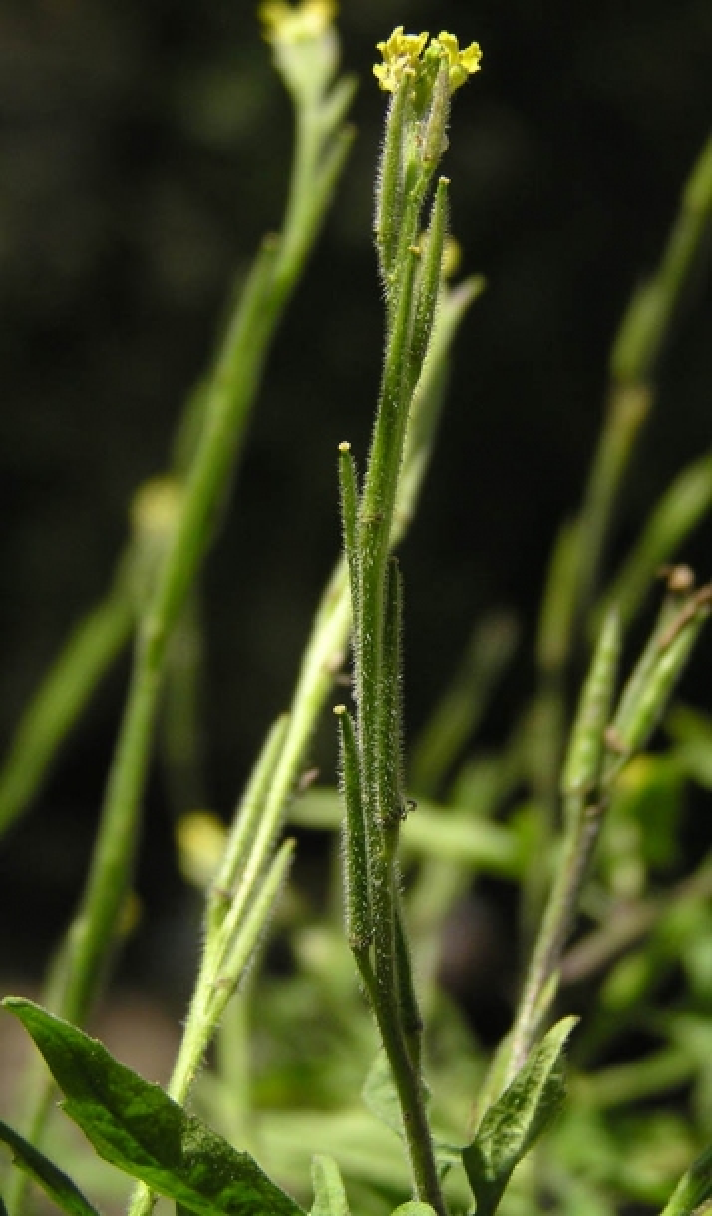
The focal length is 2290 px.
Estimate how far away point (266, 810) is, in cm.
16.4
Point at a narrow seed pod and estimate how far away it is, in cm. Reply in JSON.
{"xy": [391, 706], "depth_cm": 13.0}
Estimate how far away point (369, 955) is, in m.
0.133
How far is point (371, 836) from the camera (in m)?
0.133
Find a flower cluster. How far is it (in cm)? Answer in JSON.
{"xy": [423, 58], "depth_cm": 14.0}
